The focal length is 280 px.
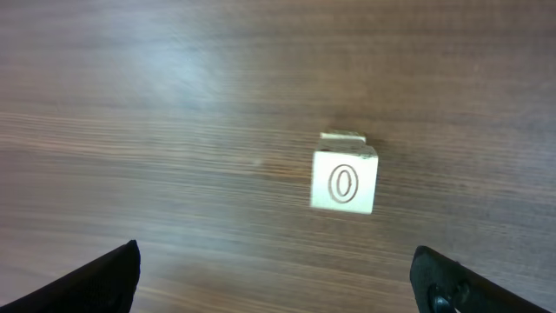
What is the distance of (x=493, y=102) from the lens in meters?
0.197

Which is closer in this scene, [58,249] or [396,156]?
[396,156]

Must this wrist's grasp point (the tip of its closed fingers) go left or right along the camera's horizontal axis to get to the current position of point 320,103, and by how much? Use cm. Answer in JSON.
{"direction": "right", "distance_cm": 3.5}

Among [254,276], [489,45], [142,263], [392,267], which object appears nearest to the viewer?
[489,45]

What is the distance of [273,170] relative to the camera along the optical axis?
0.240 metres

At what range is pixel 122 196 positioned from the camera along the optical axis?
0.903ft

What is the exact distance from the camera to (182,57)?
0.777ft

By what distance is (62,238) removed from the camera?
0.302 metres

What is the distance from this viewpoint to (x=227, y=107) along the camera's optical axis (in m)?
0.237

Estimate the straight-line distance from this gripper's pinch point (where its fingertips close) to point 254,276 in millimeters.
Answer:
187

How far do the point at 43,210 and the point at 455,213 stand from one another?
15.68 inches

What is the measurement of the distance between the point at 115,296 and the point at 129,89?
0.707 ft

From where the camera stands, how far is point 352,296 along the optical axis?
9.74 inches

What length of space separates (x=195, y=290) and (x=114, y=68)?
225 mm

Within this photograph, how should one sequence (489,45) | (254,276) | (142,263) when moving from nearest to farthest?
(489,45)
(254,276)
(142,263)

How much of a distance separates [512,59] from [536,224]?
12.2 cm

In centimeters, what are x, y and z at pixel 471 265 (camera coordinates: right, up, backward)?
(15.6, -8.7, -22.2)

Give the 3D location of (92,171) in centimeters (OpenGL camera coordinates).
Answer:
(-18.1, -1.6, -27.7)

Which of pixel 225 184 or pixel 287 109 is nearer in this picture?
pixel 287 109

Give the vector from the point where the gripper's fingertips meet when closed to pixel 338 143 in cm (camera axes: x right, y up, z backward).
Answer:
(4.0, 4.3, -8.3)

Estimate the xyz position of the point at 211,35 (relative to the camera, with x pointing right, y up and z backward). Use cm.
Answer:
(-5.2, 9.8, -22.8)

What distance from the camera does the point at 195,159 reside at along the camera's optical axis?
9.93 inches

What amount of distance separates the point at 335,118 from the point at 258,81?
6.9cm

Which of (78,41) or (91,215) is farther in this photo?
(91,215)

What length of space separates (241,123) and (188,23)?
9.2 cm

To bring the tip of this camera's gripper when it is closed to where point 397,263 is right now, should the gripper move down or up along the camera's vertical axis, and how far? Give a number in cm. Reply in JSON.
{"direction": "down", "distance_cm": 5.5}

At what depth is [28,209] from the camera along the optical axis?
11.94 inches
